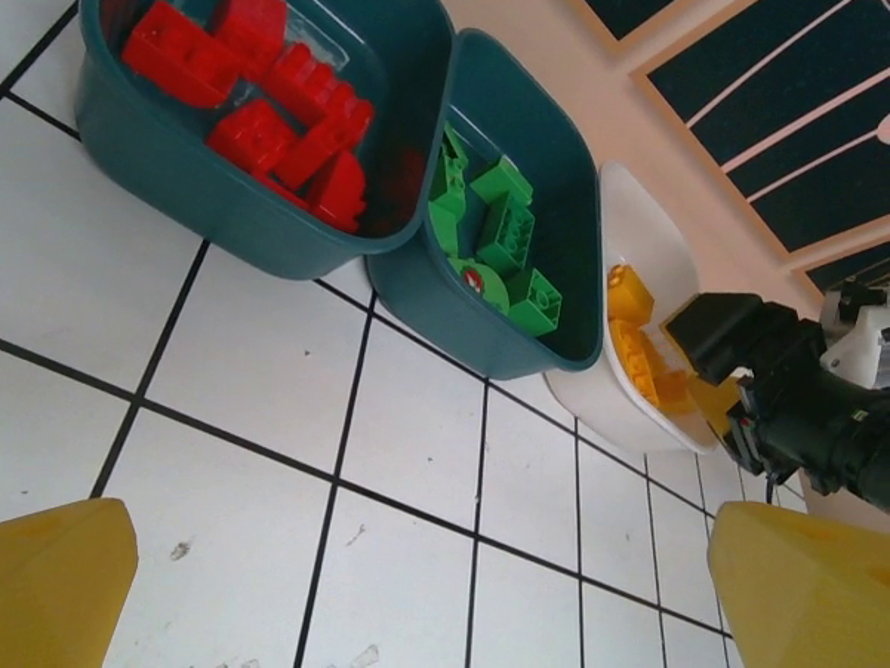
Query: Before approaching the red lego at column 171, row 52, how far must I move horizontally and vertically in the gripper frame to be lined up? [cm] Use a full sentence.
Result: In the end effector's frame, pointing the fingers straight at the red lego at column 171, row 52 calls for a shift of 11.9 centimetres to the left and 6.1 centimetres up.
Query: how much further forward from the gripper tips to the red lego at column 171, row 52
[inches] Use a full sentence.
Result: The fingertips would come level with the red lego at column 171, row 52 after a forward move of 9.3 inches.
